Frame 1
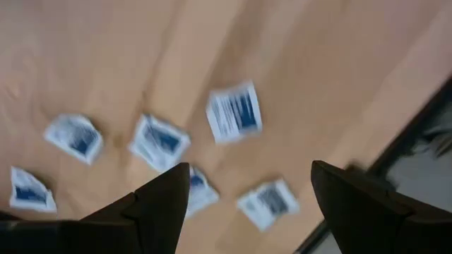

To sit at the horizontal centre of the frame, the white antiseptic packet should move right.
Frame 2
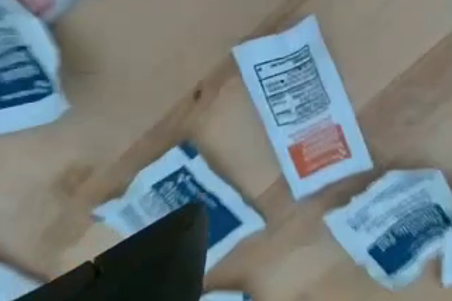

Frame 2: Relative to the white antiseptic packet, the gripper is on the left.
